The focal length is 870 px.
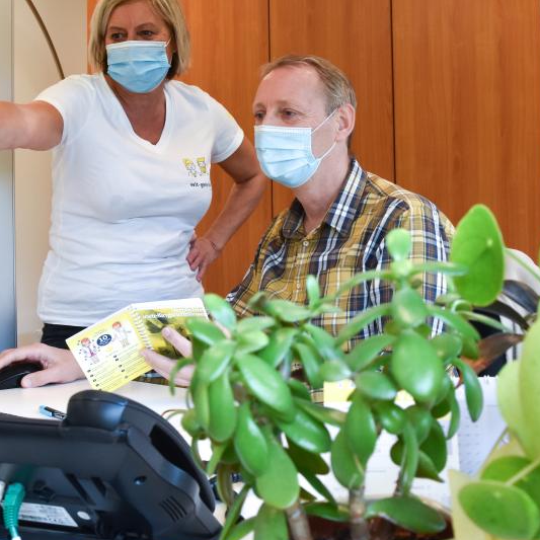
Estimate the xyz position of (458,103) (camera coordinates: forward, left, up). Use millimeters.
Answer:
(3000, -660, 581)

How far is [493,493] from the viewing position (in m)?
0.32

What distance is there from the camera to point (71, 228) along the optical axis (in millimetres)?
2175

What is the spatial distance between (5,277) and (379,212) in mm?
996

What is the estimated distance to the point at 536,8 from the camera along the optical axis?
9.14 ft

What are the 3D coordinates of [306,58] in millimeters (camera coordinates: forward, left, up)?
(2055, -87, 506)

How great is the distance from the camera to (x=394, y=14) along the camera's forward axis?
320 centimetres

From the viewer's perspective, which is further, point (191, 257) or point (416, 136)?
point (416, 136)

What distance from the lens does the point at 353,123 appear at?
6.84 feet

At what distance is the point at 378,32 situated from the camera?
3.26 meters

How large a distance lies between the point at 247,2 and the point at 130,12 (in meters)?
1.52

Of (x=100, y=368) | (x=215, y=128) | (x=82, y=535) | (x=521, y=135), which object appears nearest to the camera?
(x=82, y=535)

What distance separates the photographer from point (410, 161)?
10.4 ft

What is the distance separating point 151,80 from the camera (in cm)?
226

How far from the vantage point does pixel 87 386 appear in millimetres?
1699

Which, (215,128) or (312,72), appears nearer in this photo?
(312,72)

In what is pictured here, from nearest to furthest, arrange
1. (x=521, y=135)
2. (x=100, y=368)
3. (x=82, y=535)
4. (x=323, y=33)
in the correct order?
1. (x=82, y=535)
2. (x=100, y=368)
3. (x=521, y=135)
4. (x=323, y=33)

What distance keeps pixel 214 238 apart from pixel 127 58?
1.82ft

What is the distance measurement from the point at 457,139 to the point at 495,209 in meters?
0.30

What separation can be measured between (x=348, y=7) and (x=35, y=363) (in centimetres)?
216

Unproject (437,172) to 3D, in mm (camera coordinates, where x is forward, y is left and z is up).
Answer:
(3063, -595, 346)

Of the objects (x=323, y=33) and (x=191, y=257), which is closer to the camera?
(x=191, y=257)

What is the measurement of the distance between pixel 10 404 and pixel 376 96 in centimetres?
213
